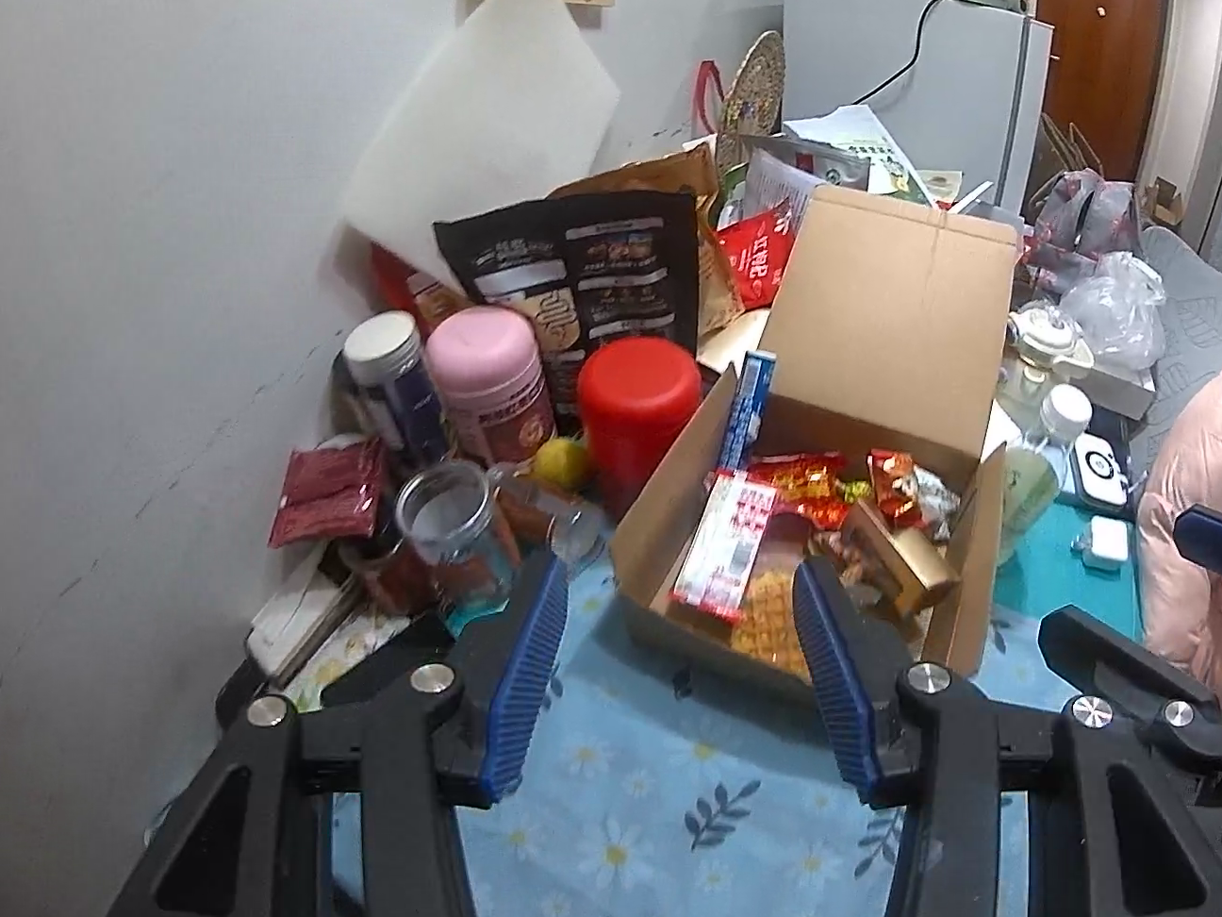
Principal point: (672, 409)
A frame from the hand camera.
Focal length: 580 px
Q1. With axes x right, y down, z forward, give the vector in cm that goes from the camera to the red-and-white packet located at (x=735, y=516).
A1. (5.1, 8.4, 46.8)

